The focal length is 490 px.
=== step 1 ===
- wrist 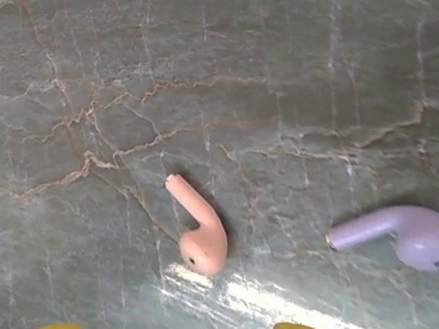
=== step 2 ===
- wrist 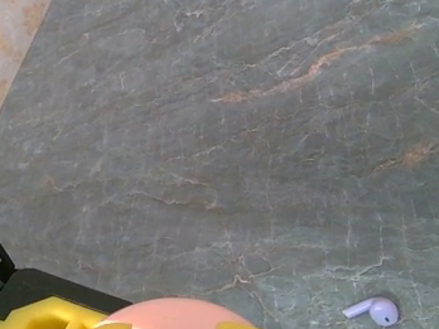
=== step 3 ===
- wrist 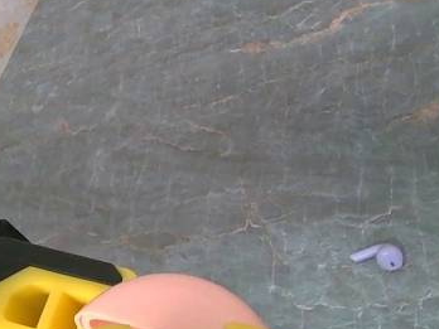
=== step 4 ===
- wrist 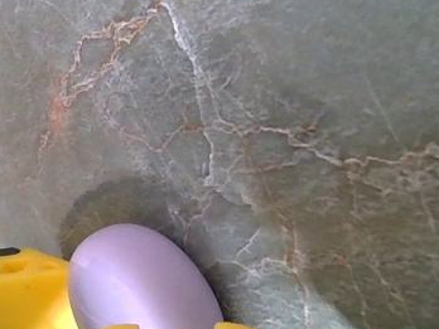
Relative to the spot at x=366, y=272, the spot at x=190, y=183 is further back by 2.5cm.
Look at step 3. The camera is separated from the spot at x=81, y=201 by 49.1cm.
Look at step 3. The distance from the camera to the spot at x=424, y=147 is 34.6cm.
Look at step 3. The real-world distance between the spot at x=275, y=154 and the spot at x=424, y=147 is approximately 10.9cm.
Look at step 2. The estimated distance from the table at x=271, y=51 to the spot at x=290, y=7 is 4.7cm.
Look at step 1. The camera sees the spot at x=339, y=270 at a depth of 14.5cm.
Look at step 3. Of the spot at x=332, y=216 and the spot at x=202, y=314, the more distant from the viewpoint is the spot at x=332, y=216.
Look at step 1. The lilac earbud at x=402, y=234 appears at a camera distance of 12.8cm.
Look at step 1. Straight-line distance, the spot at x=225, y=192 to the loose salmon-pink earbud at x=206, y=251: 1.9cm.
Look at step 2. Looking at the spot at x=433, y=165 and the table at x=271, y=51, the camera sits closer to the spot at x=433, y=165.
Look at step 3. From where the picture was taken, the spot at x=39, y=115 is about 57.8cm away.
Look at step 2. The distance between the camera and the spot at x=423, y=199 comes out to 32.9cm.
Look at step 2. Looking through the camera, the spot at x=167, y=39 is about 52.5cm away.
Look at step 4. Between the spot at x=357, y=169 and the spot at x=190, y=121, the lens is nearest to the spot at x=357, y=169.
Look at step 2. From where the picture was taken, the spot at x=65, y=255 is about 48.0cm away.
